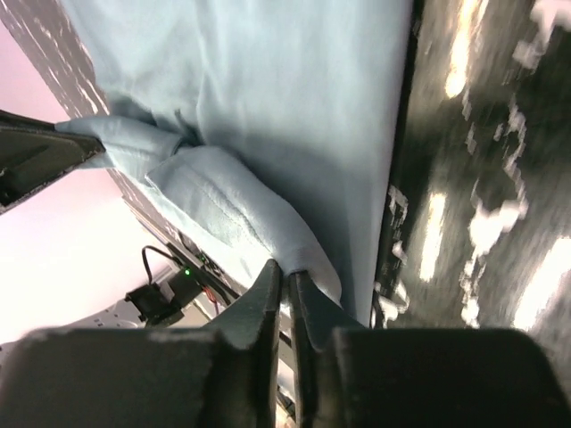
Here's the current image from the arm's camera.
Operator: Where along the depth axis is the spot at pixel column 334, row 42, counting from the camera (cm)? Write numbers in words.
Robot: twelve centimetres
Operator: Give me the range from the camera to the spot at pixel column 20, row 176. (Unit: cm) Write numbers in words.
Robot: twenty-five centimetres
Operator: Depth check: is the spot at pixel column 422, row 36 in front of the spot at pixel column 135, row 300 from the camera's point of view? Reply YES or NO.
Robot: YES
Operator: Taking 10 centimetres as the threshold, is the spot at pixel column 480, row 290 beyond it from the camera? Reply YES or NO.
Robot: YES
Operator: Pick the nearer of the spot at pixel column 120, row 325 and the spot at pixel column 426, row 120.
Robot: the spot at pixel column 426, row 120
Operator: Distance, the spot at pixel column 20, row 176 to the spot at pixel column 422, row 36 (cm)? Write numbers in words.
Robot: twenty-eight centimetres
